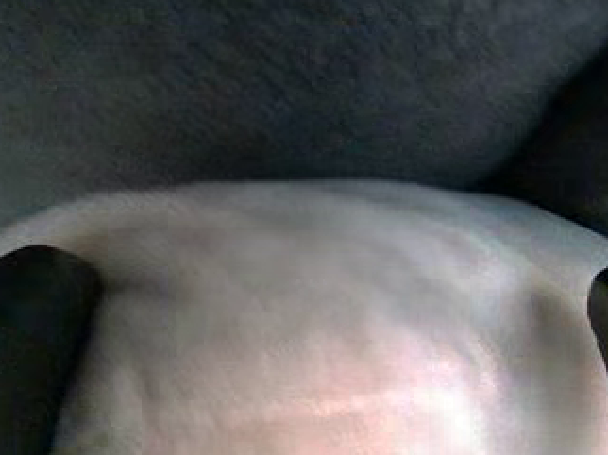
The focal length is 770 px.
point 238,238 distance from the pillow at 325,423 ... 27 millimeters
farthest of the pillow at 325,423 and point 478,270 ... Point 478,270
point 599,395 depth from viewpoint ... 102 millimeters
depth at point 238,238 ... 96 millimeters
point 363,148 farther than point 388,444 by ... 43 millimeters
point 112,287 depth value ... 92 millimeters
point 395,29 distance from viewpoint ... 94 millimeters
point 395,29 to point 478,270 straight line ... 34 millimeters
